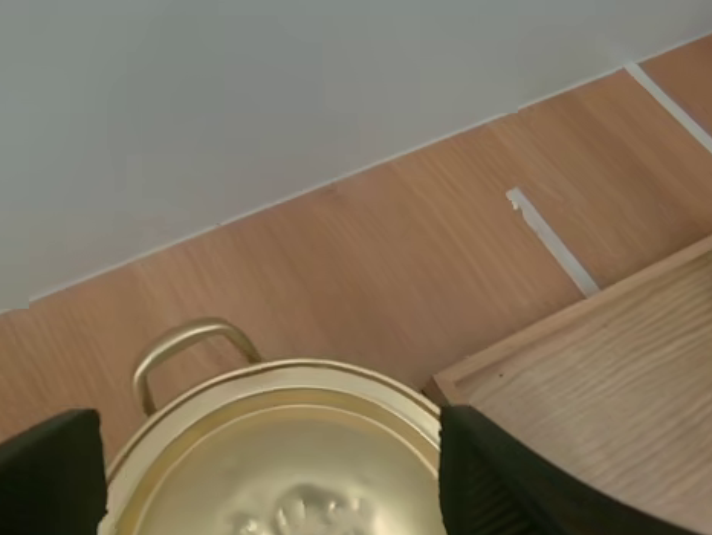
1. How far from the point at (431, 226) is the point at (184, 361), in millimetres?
176 millimetres
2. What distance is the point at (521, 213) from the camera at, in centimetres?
40.3 centimetres
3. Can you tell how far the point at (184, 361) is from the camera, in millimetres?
330 millimetres
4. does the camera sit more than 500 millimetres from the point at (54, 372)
no
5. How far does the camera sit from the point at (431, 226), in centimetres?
39.1 centimetres
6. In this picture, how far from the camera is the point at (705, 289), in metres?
0.376 metres
